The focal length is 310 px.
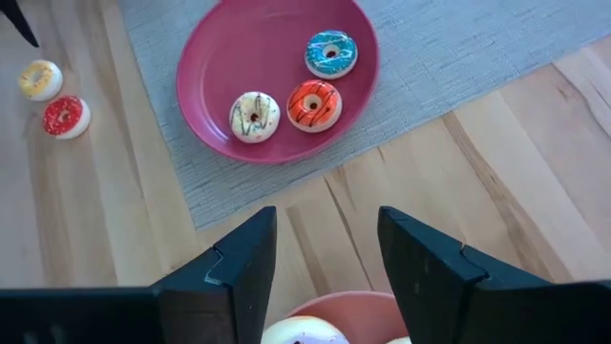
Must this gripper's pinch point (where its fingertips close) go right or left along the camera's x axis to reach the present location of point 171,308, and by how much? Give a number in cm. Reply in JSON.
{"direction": "left", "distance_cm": 2.6}

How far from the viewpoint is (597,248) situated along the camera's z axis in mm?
237

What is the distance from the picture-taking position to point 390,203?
0.27 meters

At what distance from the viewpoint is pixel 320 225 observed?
27.7 centimetres

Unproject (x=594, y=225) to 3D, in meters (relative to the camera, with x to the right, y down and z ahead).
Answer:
(0.229, 0.042, 0.241)

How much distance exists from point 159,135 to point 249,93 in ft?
0.37

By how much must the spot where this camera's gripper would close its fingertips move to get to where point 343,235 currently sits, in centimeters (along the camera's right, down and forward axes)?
(2.4, 3.7, 16.2)

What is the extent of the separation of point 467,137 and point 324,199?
0.14 meters

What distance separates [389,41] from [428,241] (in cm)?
28.1

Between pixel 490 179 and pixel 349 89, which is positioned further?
pixel 349 89

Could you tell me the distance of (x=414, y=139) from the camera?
0.922 feet

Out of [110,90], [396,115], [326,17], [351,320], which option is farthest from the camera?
[110,90]

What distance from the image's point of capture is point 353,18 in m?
0.30

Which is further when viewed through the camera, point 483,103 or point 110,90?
point 110,90

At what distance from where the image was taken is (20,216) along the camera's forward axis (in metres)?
0.33

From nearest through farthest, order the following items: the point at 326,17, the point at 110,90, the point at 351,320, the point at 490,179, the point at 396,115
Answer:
the point at 351,320
the point at 490,179
the point at 396,115
the point at 326,17
the point at 110,90

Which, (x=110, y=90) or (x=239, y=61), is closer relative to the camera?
(x=239, y=61)

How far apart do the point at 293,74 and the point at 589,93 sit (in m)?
0.26

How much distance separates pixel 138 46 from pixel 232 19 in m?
0.12

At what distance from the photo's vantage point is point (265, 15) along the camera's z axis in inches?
13.08

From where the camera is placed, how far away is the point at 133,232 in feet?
1.00

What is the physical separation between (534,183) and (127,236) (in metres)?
0.38

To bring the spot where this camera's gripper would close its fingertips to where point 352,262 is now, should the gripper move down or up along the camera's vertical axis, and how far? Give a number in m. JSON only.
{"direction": "down", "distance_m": 0.058}

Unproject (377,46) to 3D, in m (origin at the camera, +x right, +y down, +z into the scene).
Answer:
(0.068, -0.115, 0.281)

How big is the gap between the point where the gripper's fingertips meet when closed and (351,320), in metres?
0.16

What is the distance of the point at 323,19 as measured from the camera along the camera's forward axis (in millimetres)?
316

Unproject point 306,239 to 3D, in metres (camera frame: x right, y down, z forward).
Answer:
(0.003, 0.059, 0.276)
